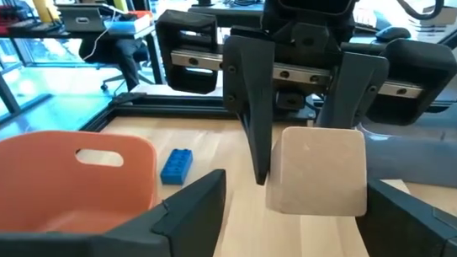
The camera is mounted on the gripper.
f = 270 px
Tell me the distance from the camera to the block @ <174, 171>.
15.7 in.
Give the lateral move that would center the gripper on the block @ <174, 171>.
5.6 in left.
